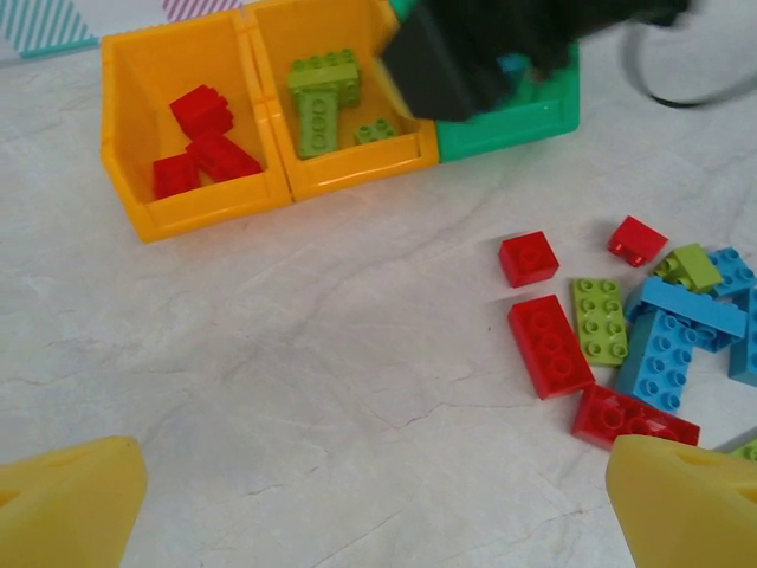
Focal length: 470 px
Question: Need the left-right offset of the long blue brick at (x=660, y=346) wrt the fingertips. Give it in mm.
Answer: 182 to the right

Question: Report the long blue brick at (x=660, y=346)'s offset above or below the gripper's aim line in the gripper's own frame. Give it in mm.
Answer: 89 down

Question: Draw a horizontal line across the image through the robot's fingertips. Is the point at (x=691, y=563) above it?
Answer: no

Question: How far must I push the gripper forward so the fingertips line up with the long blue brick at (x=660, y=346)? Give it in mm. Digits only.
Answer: 176

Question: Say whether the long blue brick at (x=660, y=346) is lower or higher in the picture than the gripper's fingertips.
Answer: higher

